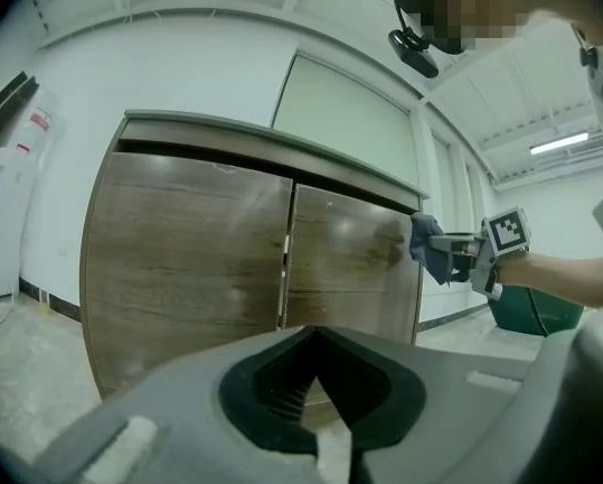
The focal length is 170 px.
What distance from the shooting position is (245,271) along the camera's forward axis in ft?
0.878

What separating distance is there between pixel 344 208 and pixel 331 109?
1363mm

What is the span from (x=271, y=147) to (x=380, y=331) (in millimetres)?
464

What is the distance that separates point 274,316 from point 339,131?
55.63 inches

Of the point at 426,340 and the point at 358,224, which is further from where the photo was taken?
the point at 426,340

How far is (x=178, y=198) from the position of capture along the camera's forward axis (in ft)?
0.780

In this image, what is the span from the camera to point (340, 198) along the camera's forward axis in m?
0.336

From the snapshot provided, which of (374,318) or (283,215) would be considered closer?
(283,215)

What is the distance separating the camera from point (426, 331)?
3.675 feet

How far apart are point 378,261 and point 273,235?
0.240 metres

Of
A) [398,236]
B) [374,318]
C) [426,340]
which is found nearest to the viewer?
[374,318]

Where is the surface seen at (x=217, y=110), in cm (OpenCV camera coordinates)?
(-48.7, -75.2, 76.6)

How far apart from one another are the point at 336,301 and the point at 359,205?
21.1cm

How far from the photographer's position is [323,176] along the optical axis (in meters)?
0.325

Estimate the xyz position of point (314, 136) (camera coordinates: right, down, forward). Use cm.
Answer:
(9.3, -78.5, 112.2)

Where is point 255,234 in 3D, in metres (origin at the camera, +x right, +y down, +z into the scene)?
(-0.077, -0.012, 0.277)

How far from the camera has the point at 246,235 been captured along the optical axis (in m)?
0.273

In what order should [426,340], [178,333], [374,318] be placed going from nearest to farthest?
[178,333] < [374,318] < [426,340]

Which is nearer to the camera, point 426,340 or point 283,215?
point 283,215

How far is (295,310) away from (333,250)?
135 mm

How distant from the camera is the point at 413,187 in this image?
0.410 meters

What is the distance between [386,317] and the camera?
35.2 cm

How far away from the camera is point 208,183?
0.256 meters
